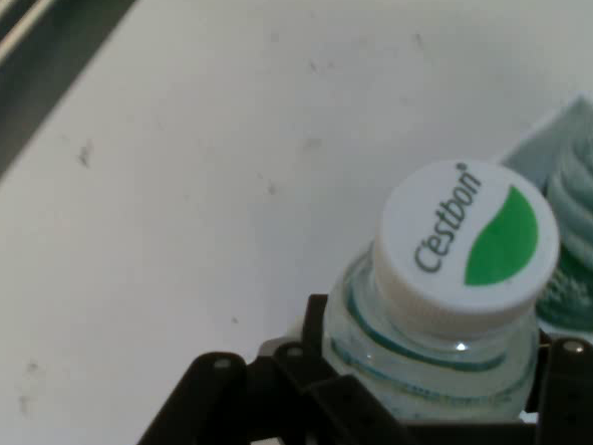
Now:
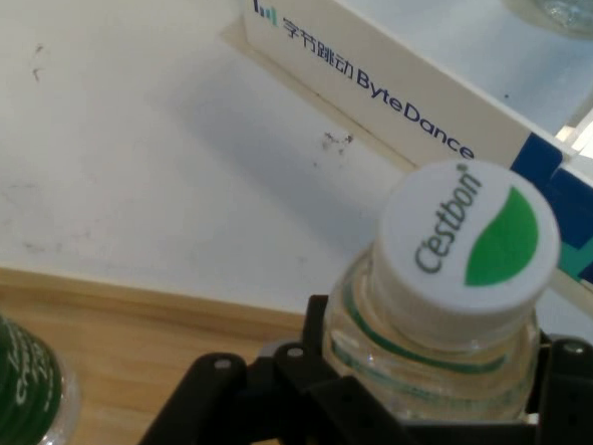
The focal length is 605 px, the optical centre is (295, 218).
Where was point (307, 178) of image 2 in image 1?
out of view
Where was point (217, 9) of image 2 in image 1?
[238, 338]
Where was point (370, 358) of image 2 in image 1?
moved
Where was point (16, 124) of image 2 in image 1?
out of view
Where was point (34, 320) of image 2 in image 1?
out of view
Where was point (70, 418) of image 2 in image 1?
out of view
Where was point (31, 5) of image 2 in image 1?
[32, 299]
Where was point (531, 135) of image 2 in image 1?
out of view
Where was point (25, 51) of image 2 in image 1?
[14, 366]
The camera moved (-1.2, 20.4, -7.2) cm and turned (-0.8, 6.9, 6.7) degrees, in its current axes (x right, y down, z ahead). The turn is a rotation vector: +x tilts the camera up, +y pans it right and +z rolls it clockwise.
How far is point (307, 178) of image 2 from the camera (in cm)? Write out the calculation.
Match in image 1: out of view, so can't triangulate
Estimated depth: about 34.7 cm
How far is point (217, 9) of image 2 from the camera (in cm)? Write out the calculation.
Match in image 1: (238, 338)
Lens distortion: small
With the camera's turn undone = (238, 338) rotated by (0.8, -6.9, -6.7) degrees = (178, 341)
Parallax in y = 341 - 9 = 332 px
Pixels from centre = 341 - 218 = 123 px
Depth = (focal length * move down - pixels from centre * move ahead) / parallax = (605 * 20.4 - 123 * (-7.2)) / 332 = (12342 - (-885.6)) / 332 = 13227.6 / 332 = 39.8 cm
